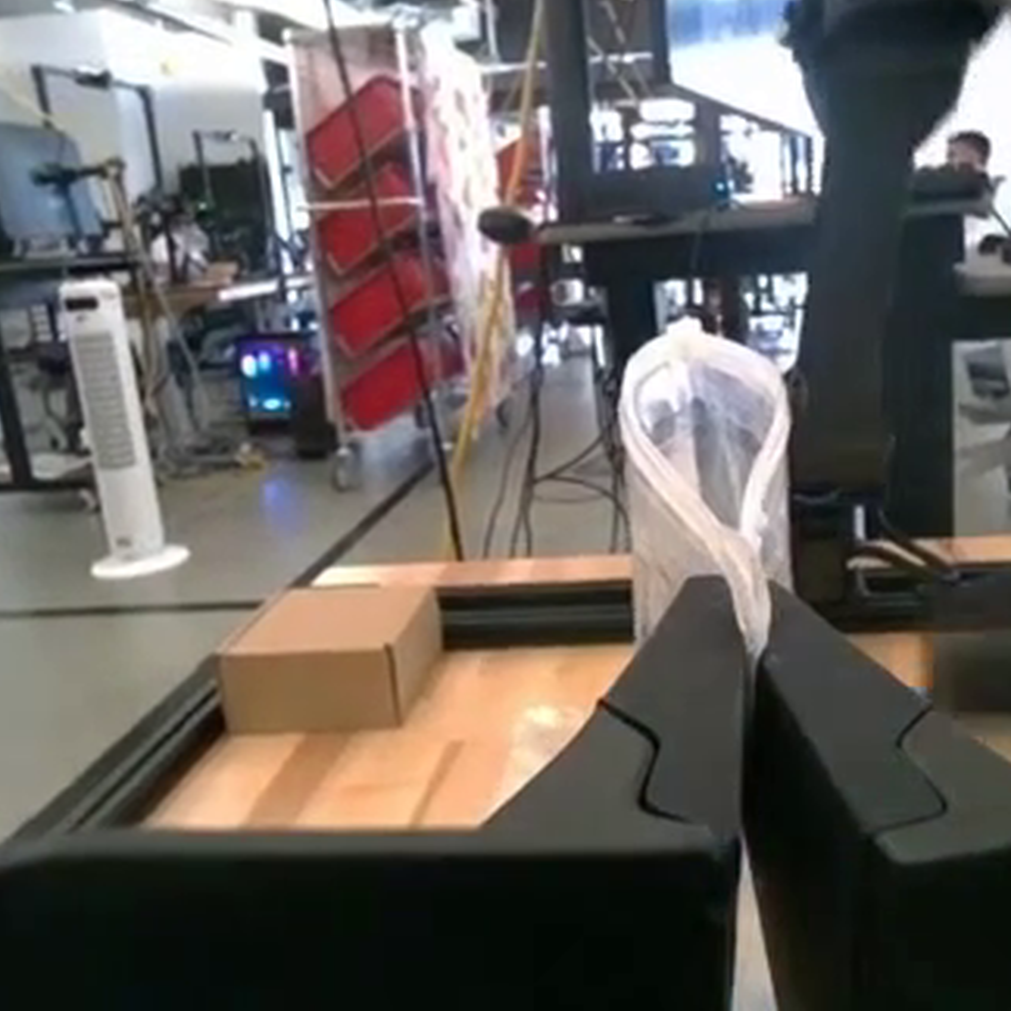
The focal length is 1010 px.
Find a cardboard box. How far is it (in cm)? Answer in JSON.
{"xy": [326, 669], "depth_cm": 58.0}
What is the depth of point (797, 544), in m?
0.68
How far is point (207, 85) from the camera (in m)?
4.69
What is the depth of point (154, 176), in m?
4.65
